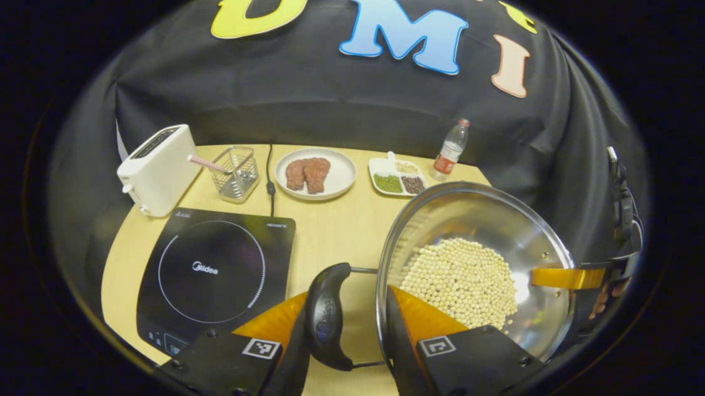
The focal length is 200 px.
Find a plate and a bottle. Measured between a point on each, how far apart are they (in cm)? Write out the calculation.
Plate: pixel (342, 174), depth ≈ 40.7 cm
Bottle: pixel (456, 140), depth ≈ 42.2 cm
Gap across the image ≈ 30.5 cm
Depth gap = 42.2 - 40.7 = 1.5 cm
Distance = √(gap across the image² + depth gap²) = √(30.5² + 1.5²) = 30.5 cm
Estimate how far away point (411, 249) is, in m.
0.196
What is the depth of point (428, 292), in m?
0.175
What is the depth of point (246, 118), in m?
0.486
